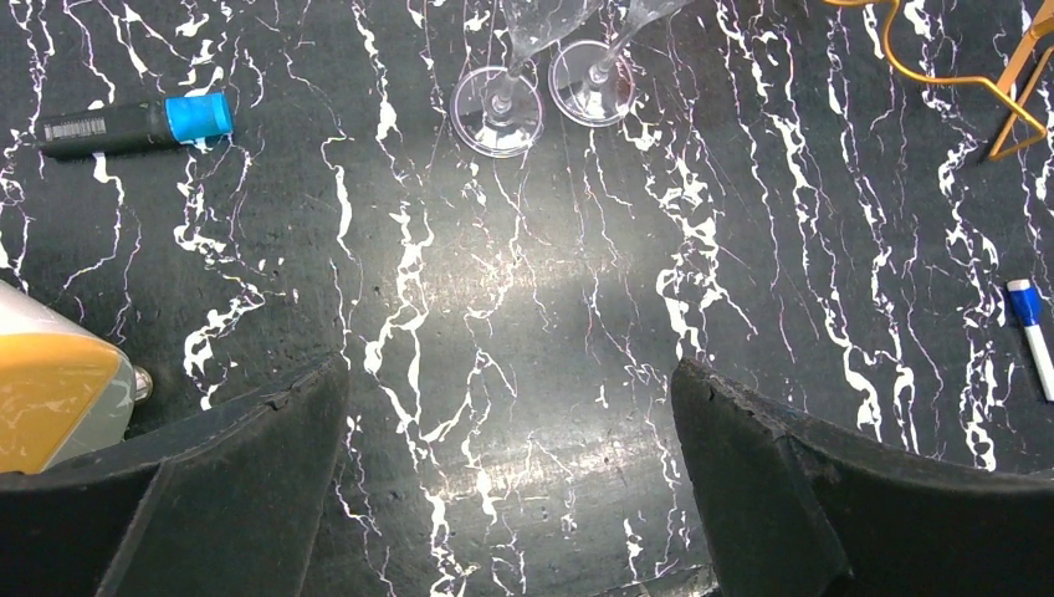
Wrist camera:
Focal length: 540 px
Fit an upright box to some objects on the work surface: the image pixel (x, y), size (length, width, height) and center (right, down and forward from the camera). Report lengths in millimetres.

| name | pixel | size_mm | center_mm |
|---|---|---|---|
| black and blue marker | [175, 121] | [107, 28, 18] | [-239, -104, 325] |

